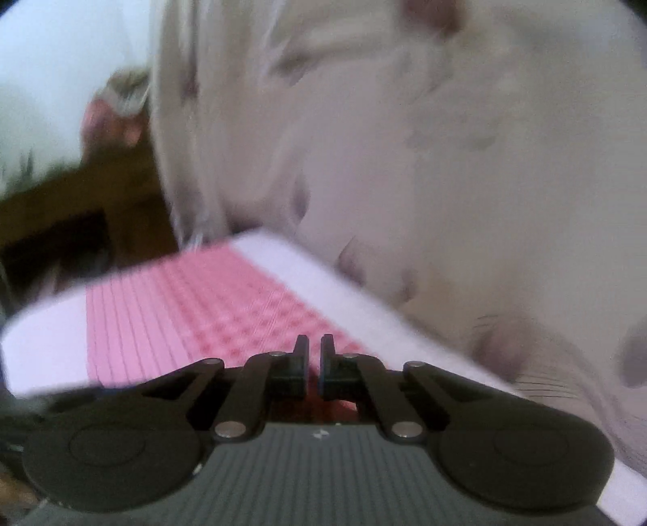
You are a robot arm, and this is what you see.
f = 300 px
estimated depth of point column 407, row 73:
233 mm
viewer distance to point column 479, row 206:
236 mm
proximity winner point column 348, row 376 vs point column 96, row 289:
point column 348, row 376
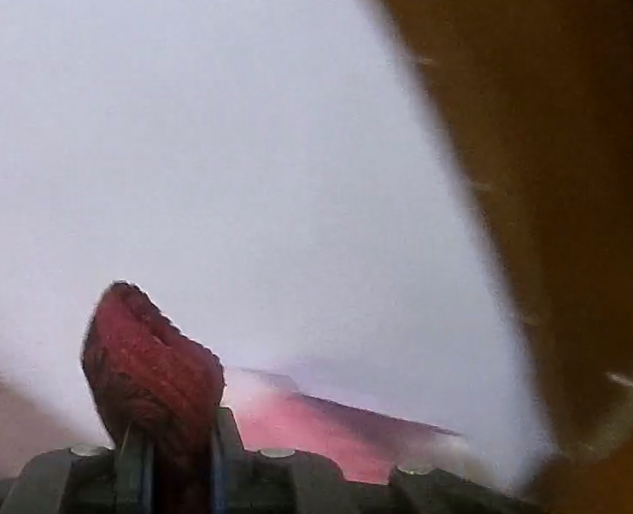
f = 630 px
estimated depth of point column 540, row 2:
525 mm
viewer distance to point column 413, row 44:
470 mm
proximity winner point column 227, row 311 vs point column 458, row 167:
point column 227, row 311
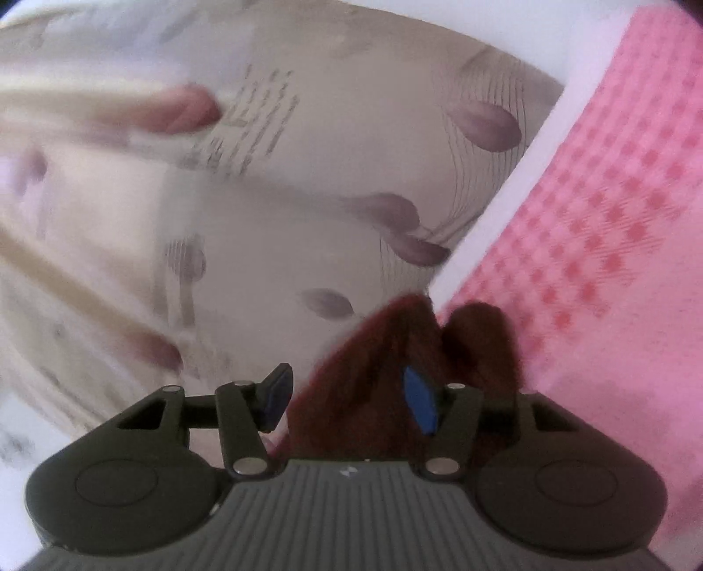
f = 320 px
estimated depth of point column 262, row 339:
535 mm
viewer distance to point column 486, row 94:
275 mm
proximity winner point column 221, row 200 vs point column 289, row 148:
point column 289, row 148
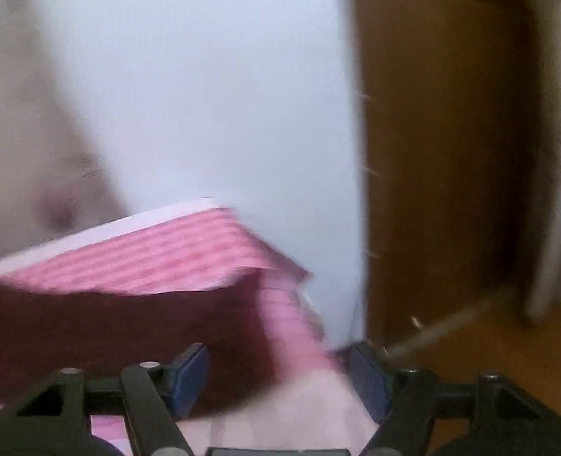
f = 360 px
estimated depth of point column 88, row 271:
322 mm
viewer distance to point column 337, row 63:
482 mm
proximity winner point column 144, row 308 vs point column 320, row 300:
point column 144, row 308
